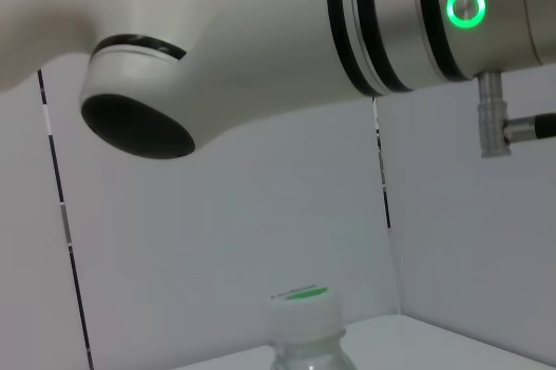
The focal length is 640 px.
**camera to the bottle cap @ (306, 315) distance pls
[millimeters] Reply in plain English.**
Relative to the camera, the bottle cap @ (306, 315) sits at a depth of 236 mm.

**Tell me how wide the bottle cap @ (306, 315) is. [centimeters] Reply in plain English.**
Side to side, the width of the bottle cap @ (306, 315) is about 2.7 cm.

